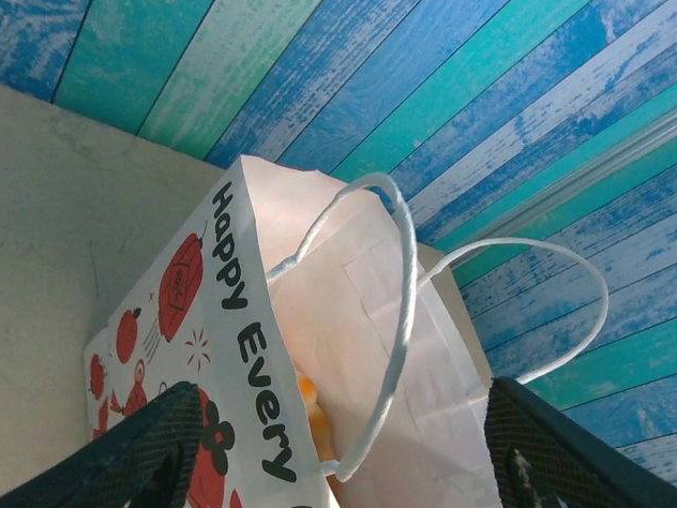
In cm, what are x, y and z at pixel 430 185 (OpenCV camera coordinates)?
(17.4, -12.9, 79.3)

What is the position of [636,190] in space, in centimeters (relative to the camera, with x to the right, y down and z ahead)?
(57.2, -12.2, 79.0)

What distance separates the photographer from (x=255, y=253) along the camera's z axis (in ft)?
0.613

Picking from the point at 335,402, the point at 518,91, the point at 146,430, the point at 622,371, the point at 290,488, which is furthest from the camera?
the point at 622,371

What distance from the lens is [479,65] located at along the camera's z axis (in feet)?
1.917

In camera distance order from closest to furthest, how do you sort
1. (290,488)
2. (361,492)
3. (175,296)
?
(290,488)
(175,296)
(361,492)

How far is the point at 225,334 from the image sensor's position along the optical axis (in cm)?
19.5

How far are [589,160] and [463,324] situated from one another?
0.418 m

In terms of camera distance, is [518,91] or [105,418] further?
[518,91]

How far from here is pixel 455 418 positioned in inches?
10.00

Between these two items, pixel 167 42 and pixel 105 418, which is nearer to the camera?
pixel 105 418

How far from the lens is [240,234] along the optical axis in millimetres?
197

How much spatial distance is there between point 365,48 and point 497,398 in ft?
1.718

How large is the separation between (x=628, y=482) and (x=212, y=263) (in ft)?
0.618

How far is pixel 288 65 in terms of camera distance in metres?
0.520

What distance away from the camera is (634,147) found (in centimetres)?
78.9

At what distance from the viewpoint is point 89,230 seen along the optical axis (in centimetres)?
41.7

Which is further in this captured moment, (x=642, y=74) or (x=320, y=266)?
(x=642, y=74)

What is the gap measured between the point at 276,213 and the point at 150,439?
0.644 ft

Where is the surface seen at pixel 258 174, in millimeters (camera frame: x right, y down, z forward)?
(-41, -41, 217)

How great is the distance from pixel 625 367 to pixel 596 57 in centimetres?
52.5

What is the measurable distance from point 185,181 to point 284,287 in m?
0.279

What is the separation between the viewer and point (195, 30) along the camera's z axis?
45.6cm
